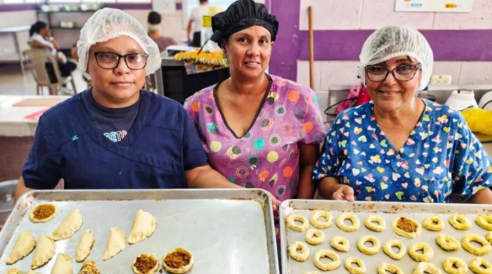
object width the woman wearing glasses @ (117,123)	1.5 ft
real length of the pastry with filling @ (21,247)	0.3 ft
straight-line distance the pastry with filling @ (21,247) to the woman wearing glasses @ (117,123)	1.2 ft
